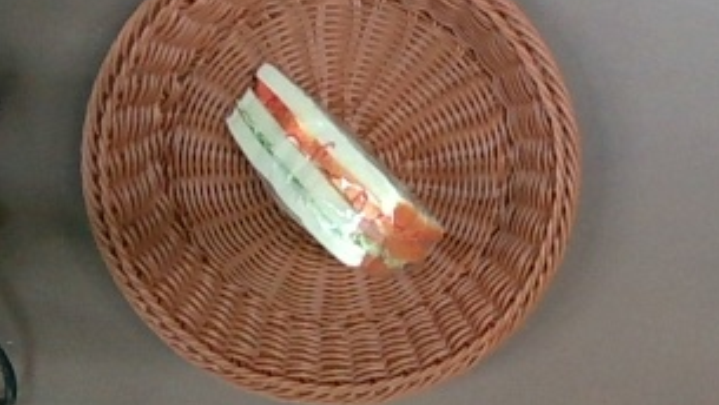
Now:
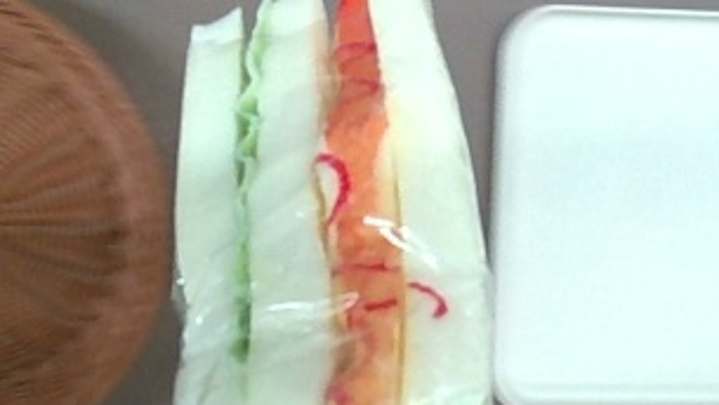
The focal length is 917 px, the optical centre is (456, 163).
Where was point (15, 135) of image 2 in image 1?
[423, 95]
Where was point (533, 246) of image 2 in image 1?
out of view
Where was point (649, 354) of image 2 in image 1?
out of view
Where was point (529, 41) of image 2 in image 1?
out of view
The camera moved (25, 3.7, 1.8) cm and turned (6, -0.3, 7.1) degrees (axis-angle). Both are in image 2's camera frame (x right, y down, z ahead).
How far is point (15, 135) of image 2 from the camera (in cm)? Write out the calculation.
Match in image 1: (423, 95)
Lens distortion: small
With the camera's turn undone = (423, 95) rotated by (-6, 0.3, -7.1) degrees = (426, 195)
Disparity in x = 426 - 15 = 411 px
Pixels from centre = 426 - 456 = -30 px
Depth = (focal length * move right - pixels from centre * move ahead) / disparity = (917 * 25 - (-30) * 1.8) / 411 = (22925 - (-54)) / 411 = 22979 / 411 = 55.9 cm
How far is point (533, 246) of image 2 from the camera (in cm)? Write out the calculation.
Match in image 1: out of view, so can't triangulate
Estimated depth: about 59.2 cm
